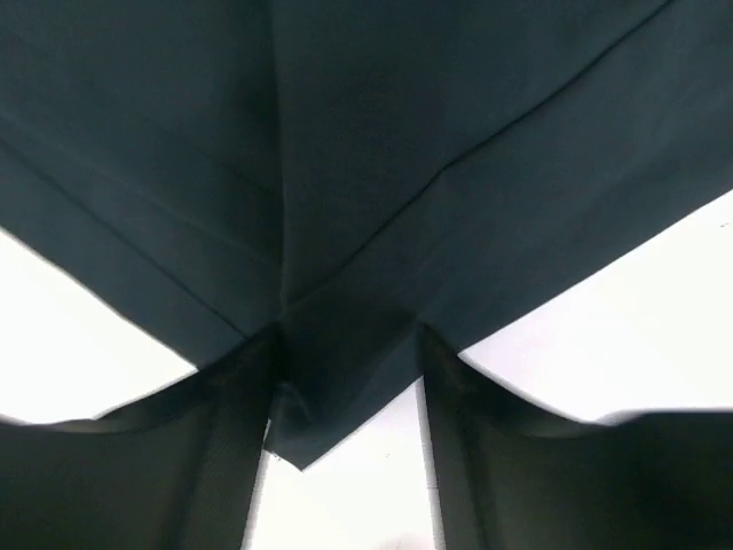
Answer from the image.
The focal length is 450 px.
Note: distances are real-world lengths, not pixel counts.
Straight-line distance, pixel [632, 257] to pixel [47, 235]: 8 inches.
From where the picture was taken, pixel [72, 151] is about 5 inches away.
Measured in 3D, the distance from pixel [482, 304] to pixel [133, 332] is 5 inches.
A string stretched from pixel [72, 151] to pixel [521, 410] would measure 5 inches.
In this image, the depth of pixel [632, 257] is roughly 7 inches.
Pixel [482, 304] appears at a camera distance of 6 inches.
Of pixel [364, 415] and pixel [521, 410], the one farther from the camera is pixel [364, 415].
